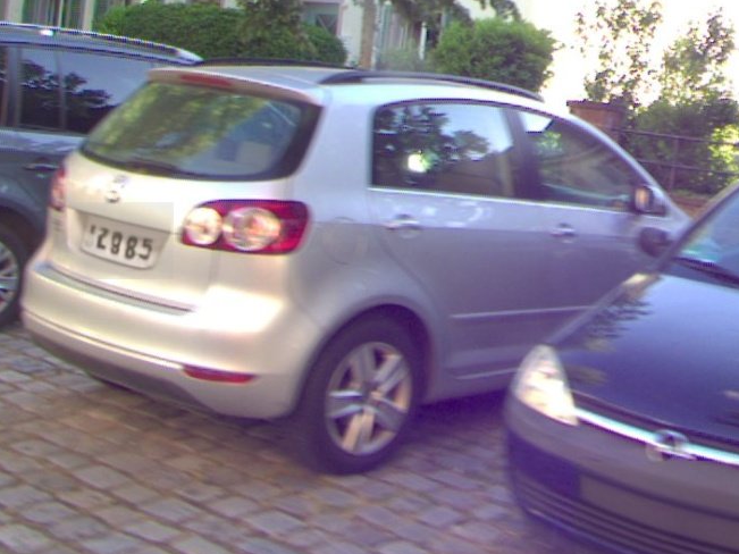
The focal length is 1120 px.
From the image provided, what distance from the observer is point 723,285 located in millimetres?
4143

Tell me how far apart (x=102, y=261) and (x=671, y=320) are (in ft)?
7.59

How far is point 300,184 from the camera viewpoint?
441cm

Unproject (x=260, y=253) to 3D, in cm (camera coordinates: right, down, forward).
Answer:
(-38, -9, 433)

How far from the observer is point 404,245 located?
4669 millimetres

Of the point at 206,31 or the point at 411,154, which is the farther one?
the point at 206,31

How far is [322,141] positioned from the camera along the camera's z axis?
177 inches

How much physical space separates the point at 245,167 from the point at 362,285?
25.9 inches

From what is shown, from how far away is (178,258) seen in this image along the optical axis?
14.6 ft

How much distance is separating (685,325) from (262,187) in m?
1.66

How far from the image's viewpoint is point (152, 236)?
15.2ft

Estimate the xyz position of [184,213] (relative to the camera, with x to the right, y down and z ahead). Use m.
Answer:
(-0.66, -0.23, 4.42)

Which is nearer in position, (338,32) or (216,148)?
(216,148)

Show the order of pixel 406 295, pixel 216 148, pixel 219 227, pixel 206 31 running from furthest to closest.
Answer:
pixel 206 31
pixel 216 148
pixel 406 295
pixel 219 227

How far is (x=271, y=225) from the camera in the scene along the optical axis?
14.3ft

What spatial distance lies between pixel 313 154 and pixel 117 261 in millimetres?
896

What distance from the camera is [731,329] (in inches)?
139

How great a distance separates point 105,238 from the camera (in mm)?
4769

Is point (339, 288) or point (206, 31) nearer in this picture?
point (339, 288)

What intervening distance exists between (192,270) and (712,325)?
195 centimetres

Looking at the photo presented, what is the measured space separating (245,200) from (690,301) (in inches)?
66.3

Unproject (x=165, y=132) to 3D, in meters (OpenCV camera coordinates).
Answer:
(-0.88, -0.63, 5.31)

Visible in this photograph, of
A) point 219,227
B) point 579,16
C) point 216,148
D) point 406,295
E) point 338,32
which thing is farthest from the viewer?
point 338,32
